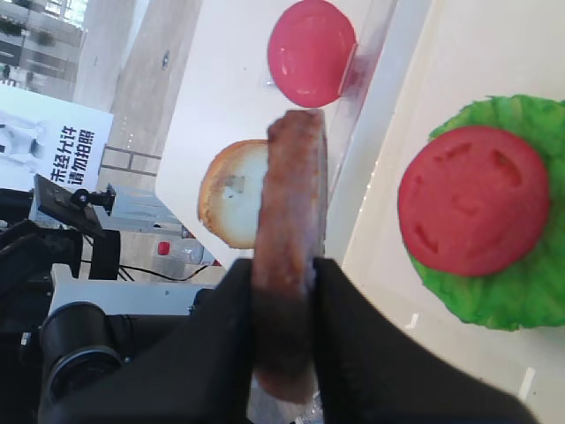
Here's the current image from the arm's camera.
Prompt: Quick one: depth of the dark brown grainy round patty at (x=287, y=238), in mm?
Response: 99mm

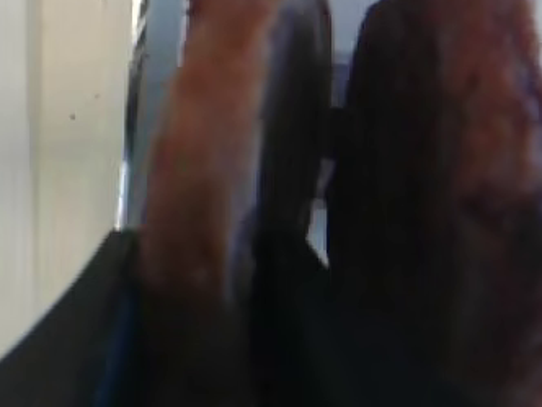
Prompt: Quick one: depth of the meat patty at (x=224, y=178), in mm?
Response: 99mm

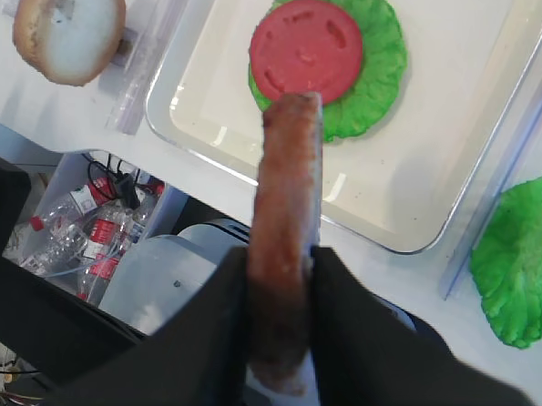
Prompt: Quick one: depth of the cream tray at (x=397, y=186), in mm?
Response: 342mm

